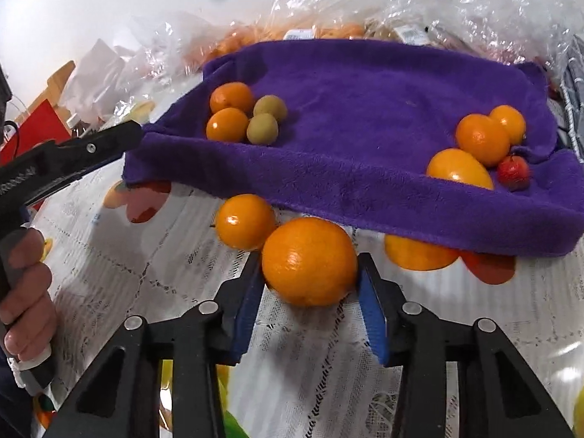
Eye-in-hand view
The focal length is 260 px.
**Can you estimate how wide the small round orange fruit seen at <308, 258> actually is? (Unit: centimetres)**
4.1 cm

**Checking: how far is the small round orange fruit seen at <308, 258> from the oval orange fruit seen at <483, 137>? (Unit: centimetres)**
13.4 cm

